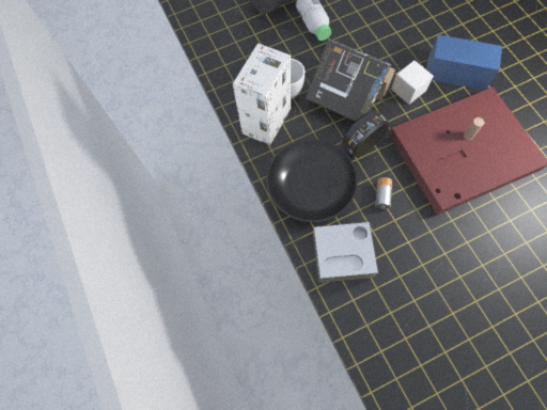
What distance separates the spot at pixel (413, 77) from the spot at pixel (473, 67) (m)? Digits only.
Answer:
0.11
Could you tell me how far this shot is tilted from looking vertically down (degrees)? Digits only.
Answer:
21
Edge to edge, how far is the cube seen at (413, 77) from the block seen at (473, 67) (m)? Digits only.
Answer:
0.02
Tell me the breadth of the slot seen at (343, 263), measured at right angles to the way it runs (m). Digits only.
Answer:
0.03
